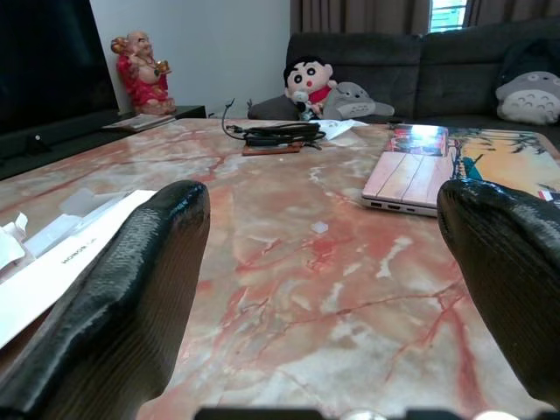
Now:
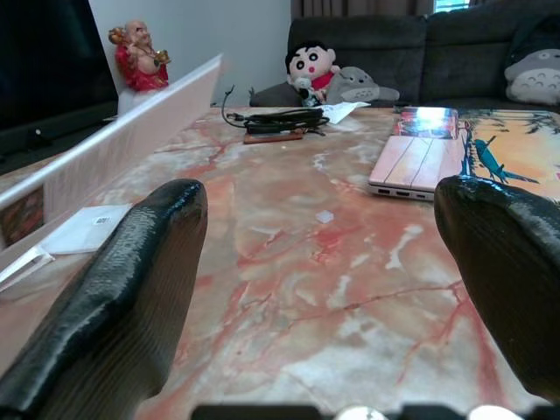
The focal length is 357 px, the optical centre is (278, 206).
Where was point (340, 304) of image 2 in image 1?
[333, 309]
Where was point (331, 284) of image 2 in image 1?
[324, 291]
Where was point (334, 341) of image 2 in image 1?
[327, 343]
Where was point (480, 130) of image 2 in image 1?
[469, 149]
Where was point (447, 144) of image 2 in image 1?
[437, 161]
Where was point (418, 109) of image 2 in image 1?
[411, 127]
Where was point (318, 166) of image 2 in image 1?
[314, 179]
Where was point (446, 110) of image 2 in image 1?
[438, 128]
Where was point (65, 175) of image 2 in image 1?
moved
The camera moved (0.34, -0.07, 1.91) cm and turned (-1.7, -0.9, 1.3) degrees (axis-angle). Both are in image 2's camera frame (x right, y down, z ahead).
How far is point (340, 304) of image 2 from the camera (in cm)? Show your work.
Match in image 1: (333, 309)
Lens distortion: small
With the camera's turn undone = (333, 309) rotated by (1.7, 0.9, -1.3) degrees = (340, 297)
Parallax in y = 297 − 304 = -7 px, too small to triangulate
Depth by eye ≈ 26.3 cm
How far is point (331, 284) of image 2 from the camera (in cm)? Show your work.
Match in image 1: (324, 291)
Lens distortion: small
With the camera's turn undone = (324, 291) rotated by (1.7, 0.9, -1.3) degrees = (331, 279)
Parallax in y = 279 − 284 = -5 px, too small to triangulate
Depth by eye ≈ 28.3 cm
